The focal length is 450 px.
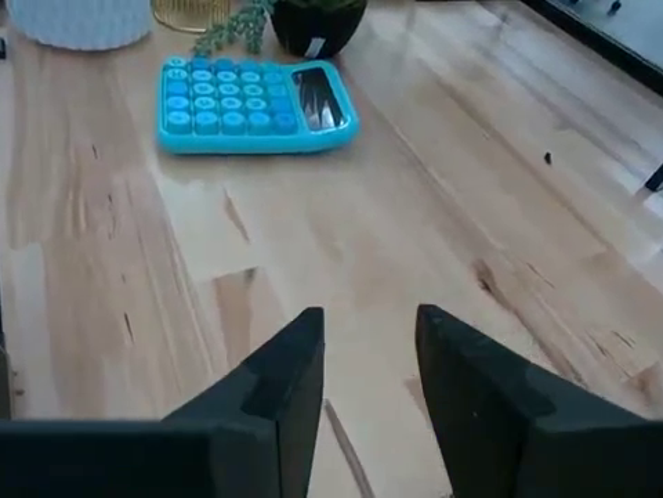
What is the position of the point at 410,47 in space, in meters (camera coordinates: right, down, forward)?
(0.093, -0.236, 0.522)

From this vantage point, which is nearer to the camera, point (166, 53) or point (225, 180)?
point (225, 180)

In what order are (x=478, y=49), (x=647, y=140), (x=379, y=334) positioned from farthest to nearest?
(x=478, y=49), (x=647, y=140), (x=379, y=334)

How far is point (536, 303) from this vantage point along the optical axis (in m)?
0.301

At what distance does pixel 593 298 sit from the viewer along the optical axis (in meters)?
0.314

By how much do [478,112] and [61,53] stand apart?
1.283ft

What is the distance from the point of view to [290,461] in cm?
6.0

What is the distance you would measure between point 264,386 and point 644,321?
33.5 cm

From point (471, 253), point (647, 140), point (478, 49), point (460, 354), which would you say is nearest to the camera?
point (460, 354)

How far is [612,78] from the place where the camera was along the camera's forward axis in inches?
22.70

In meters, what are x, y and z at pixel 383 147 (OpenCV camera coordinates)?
(0.045, -0.087, 0.385)

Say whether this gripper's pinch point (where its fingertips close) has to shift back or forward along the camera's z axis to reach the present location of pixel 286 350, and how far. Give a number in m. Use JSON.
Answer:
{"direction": "back", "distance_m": 0.031}

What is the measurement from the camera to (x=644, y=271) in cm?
34.1

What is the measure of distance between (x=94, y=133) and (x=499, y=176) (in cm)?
32.8

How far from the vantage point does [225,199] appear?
31.2cm

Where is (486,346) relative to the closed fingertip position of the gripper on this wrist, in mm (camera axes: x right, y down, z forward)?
(16, -1, -29)

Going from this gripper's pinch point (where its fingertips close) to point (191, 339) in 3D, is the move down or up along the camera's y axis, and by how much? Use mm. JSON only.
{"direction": "down", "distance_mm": 30}

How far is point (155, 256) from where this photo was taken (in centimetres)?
27.2

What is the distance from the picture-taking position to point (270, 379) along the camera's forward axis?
0.067m

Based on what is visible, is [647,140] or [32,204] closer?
[32,204]

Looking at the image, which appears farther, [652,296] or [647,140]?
[647,140]

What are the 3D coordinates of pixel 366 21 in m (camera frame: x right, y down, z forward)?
(0.044, -0.280, 0.549)

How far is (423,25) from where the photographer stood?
22.47 inches

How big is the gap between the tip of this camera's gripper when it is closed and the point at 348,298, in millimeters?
169

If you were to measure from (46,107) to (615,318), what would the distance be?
443mm

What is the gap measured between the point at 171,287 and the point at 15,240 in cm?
9.6

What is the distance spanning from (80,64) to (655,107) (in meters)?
0.634
